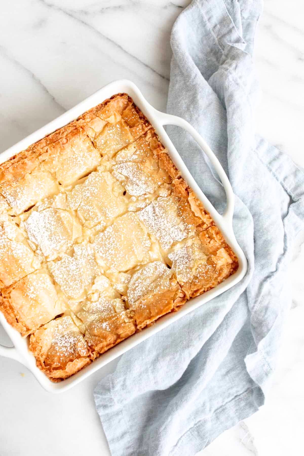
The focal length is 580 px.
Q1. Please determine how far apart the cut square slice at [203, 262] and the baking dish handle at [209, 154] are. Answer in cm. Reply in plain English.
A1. Somewhere around 11.2 cm.

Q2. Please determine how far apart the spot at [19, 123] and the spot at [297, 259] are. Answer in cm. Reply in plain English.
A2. Somewhere around 36.2 cm.

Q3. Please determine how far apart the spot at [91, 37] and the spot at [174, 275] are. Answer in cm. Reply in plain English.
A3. Somewhere around 29.2 cm.

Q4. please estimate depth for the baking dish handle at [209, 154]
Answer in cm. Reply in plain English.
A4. 58.6 cm.

